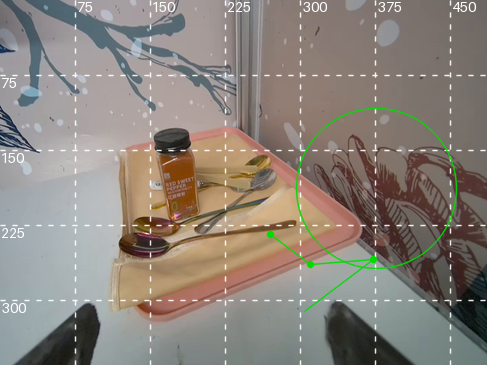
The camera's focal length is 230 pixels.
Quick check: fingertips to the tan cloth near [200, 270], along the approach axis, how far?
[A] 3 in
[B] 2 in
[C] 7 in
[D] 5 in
D
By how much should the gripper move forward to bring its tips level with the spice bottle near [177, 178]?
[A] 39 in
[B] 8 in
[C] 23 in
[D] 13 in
B
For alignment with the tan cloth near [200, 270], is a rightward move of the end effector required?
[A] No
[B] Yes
A
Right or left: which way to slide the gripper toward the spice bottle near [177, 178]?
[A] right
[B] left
B
